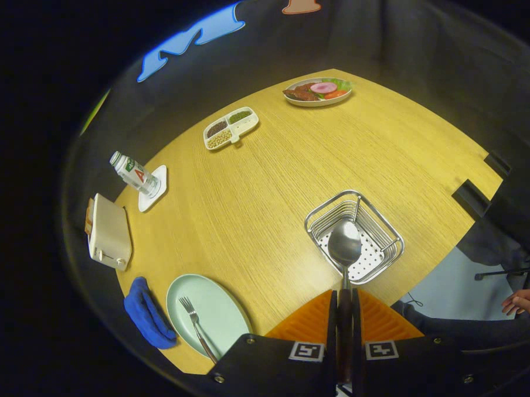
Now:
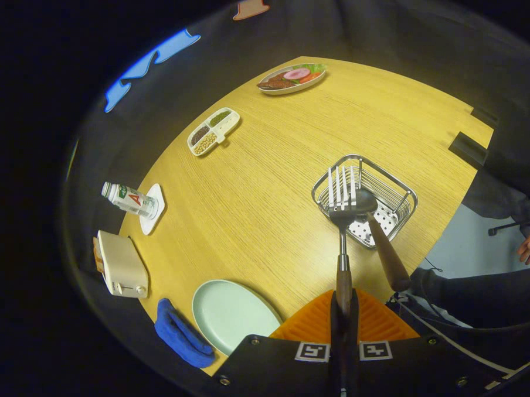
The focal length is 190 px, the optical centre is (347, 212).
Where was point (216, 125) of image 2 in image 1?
[234, 123]
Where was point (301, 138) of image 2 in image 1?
[311, 157]
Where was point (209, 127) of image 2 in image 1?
[227, 123]
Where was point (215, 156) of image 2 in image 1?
[225, 154]
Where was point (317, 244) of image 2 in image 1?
[301, 265]
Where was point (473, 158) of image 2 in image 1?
[474, 208]
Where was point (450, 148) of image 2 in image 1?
[453, 195]
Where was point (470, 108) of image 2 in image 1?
[485, 154]
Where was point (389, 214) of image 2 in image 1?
[377, 251]
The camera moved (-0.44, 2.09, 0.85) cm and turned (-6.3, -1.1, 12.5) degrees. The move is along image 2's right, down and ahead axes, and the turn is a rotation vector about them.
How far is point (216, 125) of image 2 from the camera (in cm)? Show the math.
In image 1: (234, 123)
Lens distortion: too large to triangulate
Depth by eye ≈ 36.3 cm
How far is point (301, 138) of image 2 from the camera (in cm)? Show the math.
In image 1: (311, 157)
Lens distortion: too large to triangulate
Depth by eye ≈ 34.1 cm
